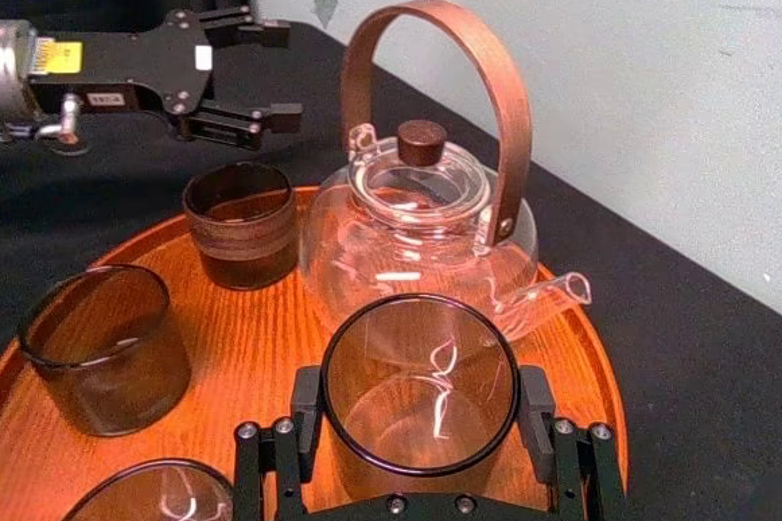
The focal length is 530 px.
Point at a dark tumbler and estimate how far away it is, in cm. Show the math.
Location: (100, 339)
Edges: (73, 277), (146, 424)
Span in the image = √((146 - 73)² + (424 - 277)²) = 164 px
Real span ≈ 8.5 cm
Depth = focal length · real span / span in the image = 530 · 8.5 / 164 = 27.5 cm
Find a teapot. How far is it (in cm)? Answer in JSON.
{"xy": [412, 218], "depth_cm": 27.2}
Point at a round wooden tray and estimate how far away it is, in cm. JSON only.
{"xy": [31, 466], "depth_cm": 25.2}
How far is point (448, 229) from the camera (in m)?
0.27
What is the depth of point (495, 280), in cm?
27.5
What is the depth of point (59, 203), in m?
0.43
